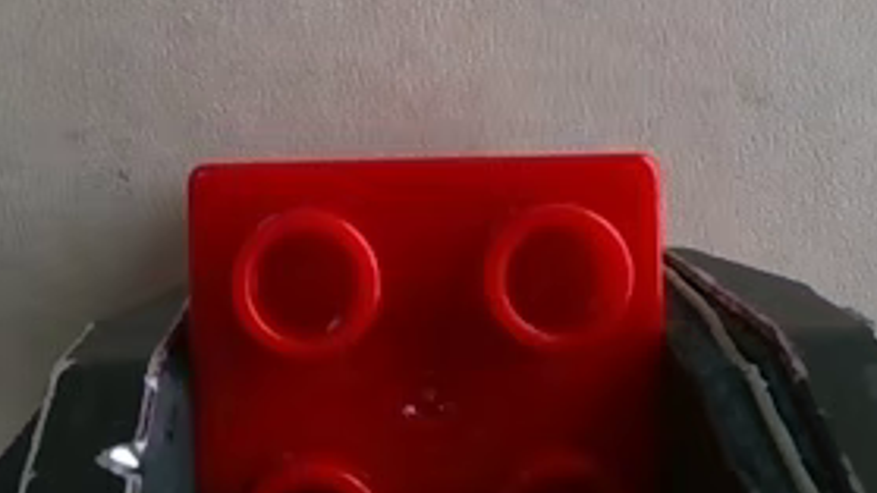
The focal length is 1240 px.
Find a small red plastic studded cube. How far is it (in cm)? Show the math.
Location: (419, 384)
Edge pixels: (197, 399), (656, 388)
Size in pixels = √((656 - 197)² + (399 - 388)²) = 459 px
True size ≈ 3.0 cm
Distance from the camera = focal length · true size / size in pixels = 1240 · 3.0 / 459 = 8.1 cm
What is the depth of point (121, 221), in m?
0.112
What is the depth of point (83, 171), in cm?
11.2
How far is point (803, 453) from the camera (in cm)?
6.7
